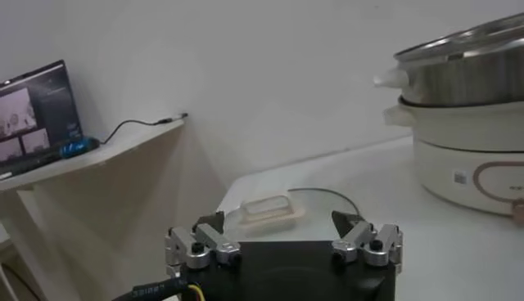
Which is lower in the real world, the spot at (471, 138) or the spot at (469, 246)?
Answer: spot at (469, 246)
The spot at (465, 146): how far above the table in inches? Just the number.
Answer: 4.0
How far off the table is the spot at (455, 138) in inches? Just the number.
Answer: 4.3
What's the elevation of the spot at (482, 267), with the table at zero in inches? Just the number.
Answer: 0.0
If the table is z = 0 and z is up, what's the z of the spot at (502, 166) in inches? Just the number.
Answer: 3.1
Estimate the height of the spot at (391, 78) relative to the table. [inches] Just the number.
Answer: 7.6
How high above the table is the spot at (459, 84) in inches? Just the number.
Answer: 7.0
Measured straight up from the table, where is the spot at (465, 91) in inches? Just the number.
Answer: 6.7
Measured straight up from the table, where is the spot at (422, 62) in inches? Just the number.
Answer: 8.2
